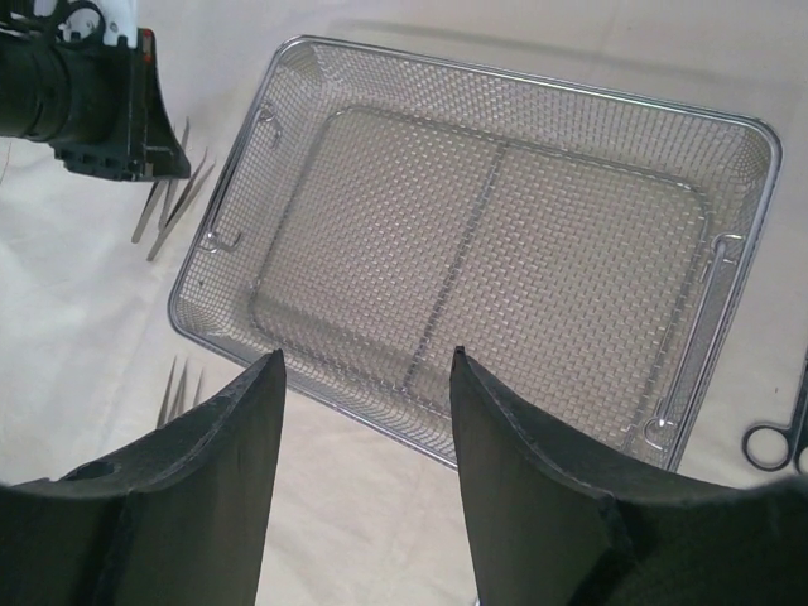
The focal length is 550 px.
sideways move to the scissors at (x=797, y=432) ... 25.6 cm to the right.
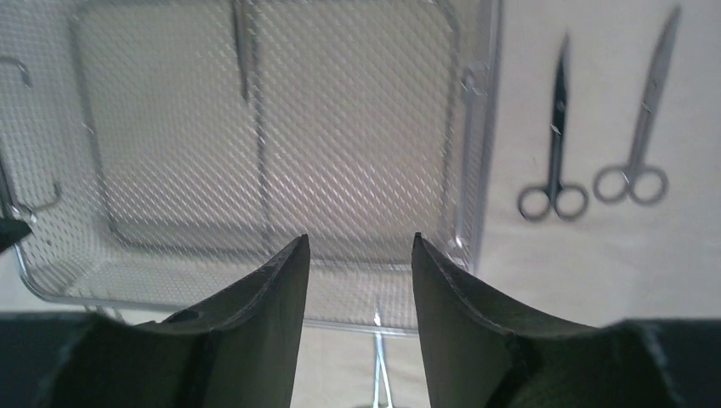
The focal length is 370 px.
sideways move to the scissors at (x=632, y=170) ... 20.4 cm to the right.
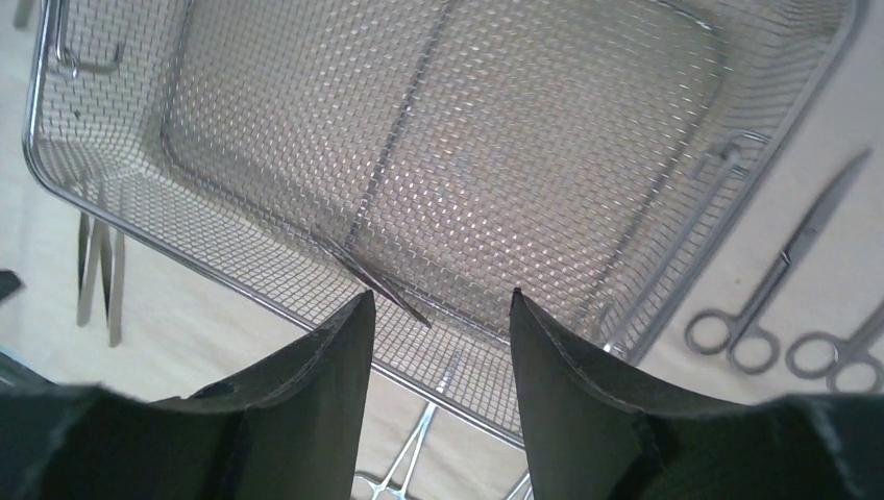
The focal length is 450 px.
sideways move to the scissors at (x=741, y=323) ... 17.5 cm to the right.
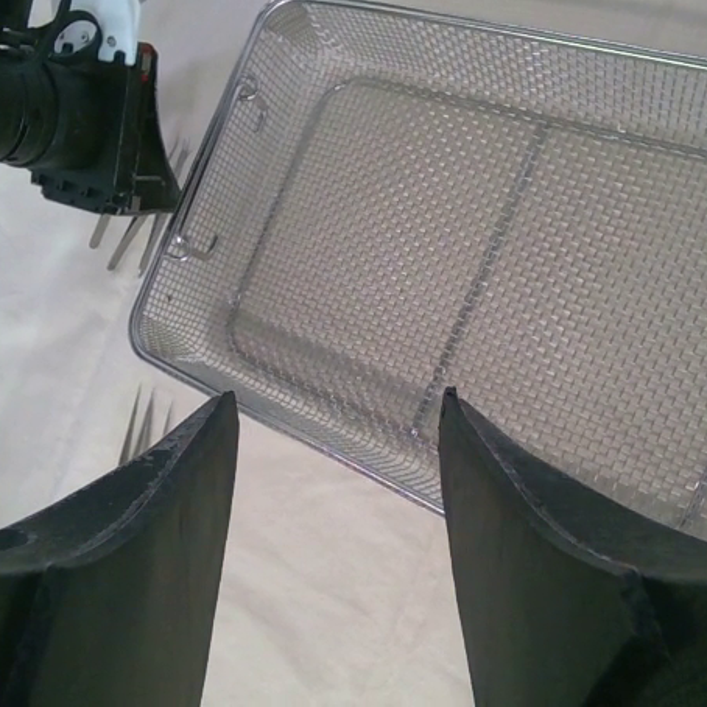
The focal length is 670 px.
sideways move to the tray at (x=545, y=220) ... 12.2 cm to the right.
